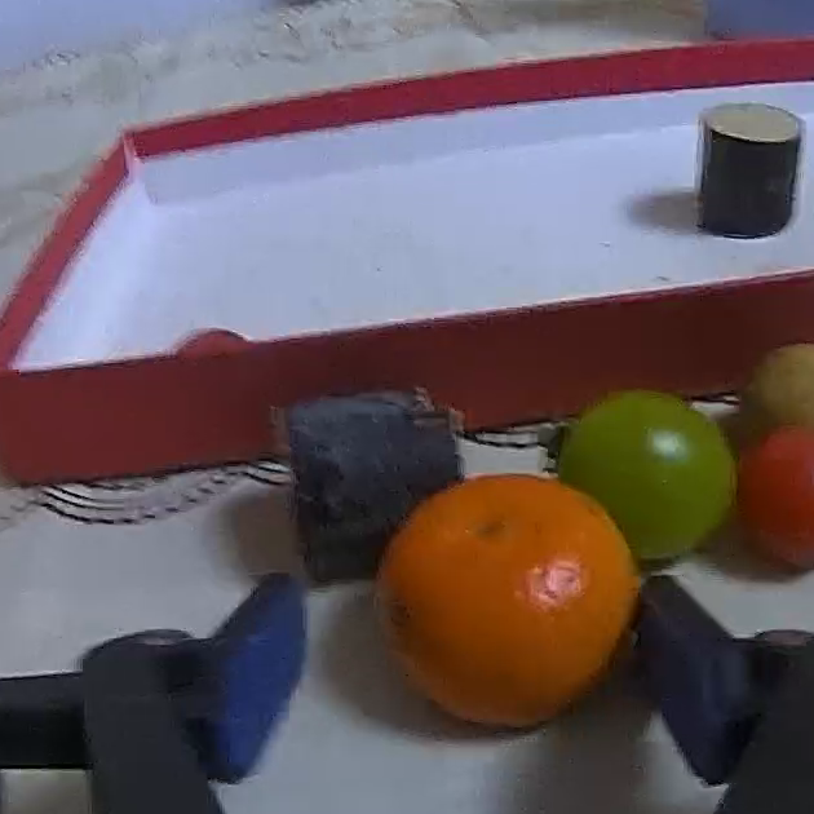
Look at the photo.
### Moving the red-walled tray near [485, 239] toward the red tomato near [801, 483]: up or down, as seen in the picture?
Down

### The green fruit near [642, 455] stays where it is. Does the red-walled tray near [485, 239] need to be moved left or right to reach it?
Right

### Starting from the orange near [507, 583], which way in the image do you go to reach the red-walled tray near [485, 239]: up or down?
Up

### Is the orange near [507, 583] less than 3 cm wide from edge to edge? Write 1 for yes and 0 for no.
0

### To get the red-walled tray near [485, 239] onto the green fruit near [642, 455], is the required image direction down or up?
Down

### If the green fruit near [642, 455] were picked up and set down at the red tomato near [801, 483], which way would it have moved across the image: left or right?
Right

